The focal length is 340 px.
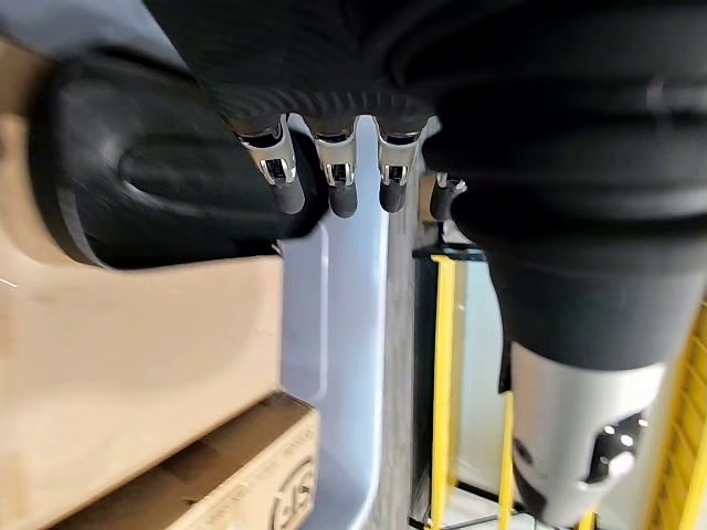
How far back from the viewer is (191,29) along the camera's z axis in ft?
0.206

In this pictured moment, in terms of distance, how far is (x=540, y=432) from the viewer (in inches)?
2.47

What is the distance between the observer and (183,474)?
0.276m

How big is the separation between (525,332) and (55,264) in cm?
22.0

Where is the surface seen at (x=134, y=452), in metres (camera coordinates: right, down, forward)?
(-0.154, 0.114, 0.236)

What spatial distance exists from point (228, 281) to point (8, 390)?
0.137 m

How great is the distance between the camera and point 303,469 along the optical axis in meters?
0.370

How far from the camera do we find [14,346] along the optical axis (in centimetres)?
17.1

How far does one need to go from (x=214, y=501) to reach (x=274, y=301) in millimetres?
166

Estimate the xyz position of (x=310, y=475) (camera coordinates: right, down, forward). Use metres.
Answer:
(-0.057, 0.215, 0.392)

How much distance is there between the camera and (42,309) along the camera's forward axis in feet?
0.580

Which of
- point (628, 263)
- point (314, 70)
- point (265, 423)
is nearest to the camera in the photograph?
point (628, 263)

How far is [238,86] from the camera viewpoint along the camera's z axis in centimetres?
7.7

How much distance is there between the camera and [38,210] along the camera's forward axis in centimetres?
17.2

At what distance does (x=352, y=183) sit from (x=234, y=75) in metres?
0.098

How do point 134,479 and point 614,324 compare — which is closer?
point 614,324

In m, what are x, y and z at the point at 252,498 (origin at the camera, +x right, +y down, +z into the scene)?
(-0.095, 0.187, 0.304)

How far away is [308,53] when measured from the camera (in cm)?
6.4

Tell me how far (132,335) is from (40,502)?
104 millimetres

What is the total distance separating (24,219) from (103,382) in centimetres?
10.0

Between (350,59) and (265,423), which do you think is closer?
(350,59)

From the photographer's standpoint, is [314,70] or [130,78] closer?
[314,70]

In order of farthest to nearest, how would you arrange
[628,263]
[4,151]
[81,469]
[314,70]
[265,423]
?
[265,423] > [81,469] > [4,151] > [314,70] > [628,263]
